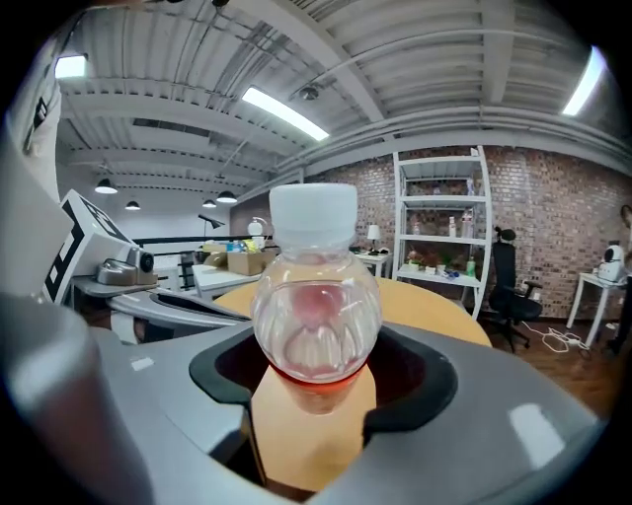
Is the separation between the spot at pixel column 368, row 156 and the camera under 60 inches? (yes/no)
no
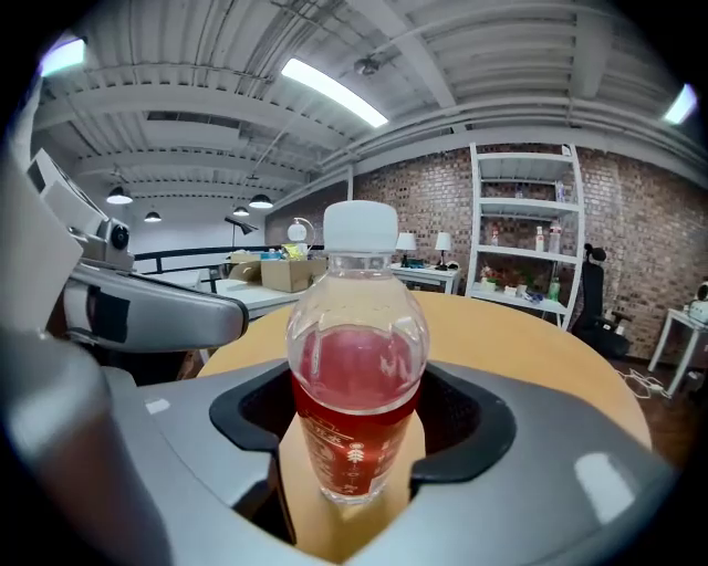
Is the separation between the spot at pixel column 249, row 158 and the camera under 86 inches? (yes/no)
no
